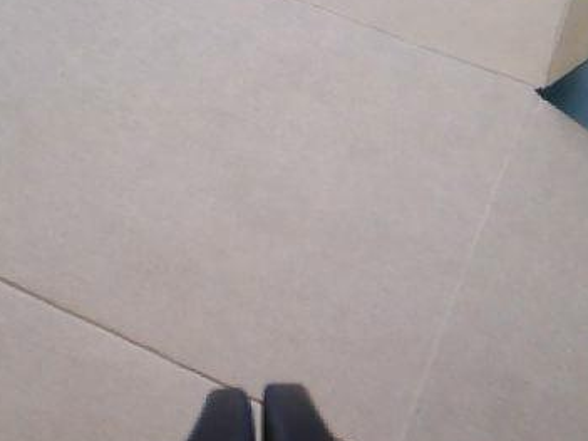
Operator: Quick one: depth of the spot at [69, 297]? No need to be exact. Tell me briefly.
Robot: 273 millimeters.
Operator: What's the range from the camera to the spot at [407, 145]? No need to be exact. Tell me briefly.
Robot: 328 millimeters, roughly.
Operator: Say whether the spot at [297, 29] sits closer to the lens than the spot at [409, 326] does.
Robot: no
Operator: is the spot at [379, 334] behind the spot at [263, 88] depth-wise
Robot: no
Operator: The spot at [69, 297] from the spot at [407, 145], distance? No need to be exact. Tell me briefly.
Robot: Straight line: 143 millimeters.
